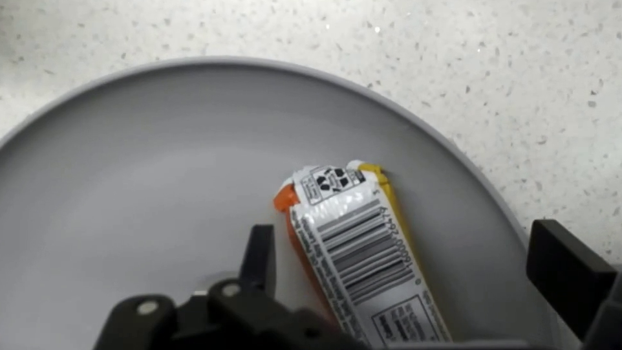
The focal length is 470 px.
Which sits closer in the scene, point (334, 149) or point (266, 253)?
point (266, 253)

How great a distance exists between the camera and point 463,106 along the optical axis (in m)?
0.19

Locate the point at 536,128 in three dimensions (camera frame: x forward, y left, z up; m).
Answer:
(0.189, -0.090, 0.019)

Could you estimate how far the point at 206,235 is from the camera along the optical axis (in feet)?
0.64

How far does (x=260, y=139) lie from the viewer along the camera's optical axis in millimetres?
190

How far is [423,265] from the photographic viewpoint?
7.53 inches

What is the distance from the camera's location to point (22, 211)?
19.5cm

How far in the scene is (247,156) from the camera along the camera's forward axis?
191mm

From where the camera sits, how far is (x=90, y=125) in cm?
18.7

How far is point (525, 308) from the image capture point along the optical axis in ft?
0.61

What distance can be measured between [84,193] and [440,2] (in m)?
0.16

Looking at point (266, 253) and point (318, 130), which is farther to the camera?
point (318, 130)

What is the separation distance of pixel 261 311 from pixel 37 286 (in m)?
0.15

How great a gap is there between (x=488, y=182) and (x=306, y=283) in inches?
3.27

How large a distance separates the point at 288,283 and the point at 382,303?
0.04m

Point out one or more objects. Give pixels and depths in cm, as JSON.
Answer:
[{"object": "bar", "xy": [366, 251], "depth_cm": 16.9}]

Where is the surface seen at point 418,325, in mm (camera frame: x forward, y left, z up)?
(170, -39, -55)

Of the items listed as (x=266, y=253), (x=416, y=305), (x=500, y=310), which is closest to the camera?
(x=266, y=253)
